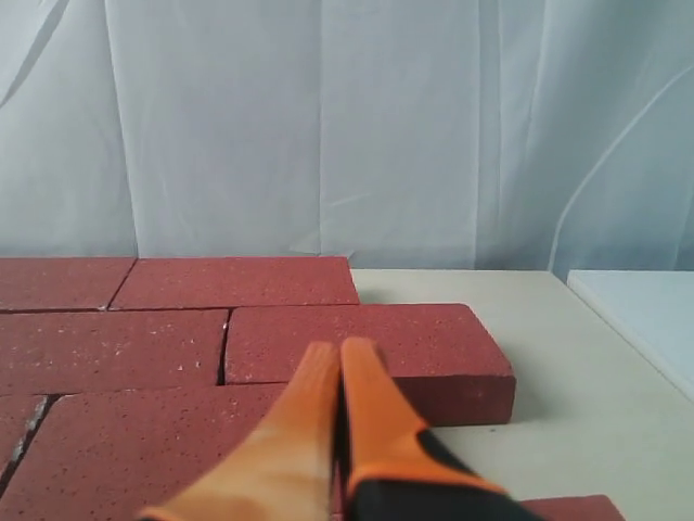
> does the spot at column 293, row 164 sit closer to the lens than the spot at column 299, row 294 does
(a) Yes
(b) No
b
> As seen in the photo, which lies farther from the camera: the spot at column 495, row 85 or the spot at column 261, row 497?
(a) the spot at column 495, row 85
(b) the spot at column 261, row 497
a
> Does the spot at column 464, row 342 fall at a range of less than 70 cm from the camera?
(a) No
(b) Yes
b
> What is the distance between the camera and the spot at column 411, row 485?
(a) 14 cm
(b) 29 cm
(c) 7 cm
c
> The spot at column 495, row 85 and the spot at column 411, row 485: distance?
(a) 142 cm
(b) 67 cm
b
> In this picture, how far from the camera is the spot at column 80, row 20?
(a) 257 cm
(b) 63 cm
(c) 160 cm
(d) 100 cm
b
